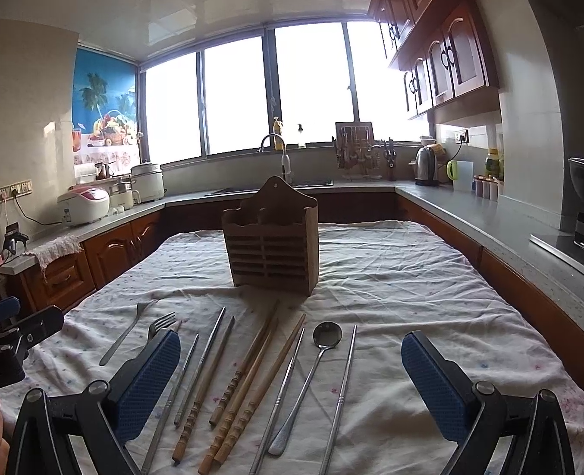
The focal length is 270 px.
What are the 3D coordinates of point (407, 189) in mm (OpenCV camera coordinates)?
(578, -244, 1230)

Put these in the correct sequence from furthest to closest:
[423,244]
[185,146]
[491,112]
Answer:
[185,146] > [491,112] > [423,244]

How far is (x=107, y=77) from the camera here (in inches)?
62.50

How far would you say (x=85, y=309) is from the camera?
0.39m

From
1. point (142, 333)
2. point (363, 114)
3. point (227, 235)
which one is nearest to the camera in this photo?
point (142, 333)

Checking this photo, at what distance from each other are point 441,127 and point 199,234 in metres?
1.95

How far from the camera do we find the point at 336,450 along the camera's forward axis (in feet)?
0.51

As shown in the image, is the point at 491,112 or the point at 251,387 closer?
the point at 251,387

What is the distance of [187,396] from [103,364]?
5.69 inches

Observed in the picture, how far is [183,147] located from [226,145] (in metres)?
0.43

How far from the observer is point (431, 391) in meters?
0.07

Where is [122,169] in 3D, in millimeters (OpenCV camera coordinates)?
(-1503, -629, 1965)

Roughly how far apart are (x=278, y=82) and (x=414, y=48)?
1.16 meters

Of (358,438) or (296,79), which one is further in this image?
(296,79)

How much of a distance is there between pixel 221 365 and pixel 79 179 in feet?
6.12

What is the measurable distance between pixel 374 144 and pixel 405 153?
0.849 feet

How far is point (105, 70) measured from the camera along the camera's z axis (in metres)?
1.54

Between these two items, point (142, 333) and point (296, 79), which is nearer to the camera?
point (142, 333)

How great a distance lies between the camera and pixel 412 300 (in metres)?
0.36

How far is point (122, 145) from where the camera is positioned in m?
1.94

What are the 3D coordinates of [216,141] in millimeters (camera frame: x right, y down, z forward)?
(-671, -865, 2206)

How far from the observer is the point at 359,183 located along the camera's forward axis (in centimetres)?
154.6

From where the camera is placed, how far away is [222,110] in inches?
83.45
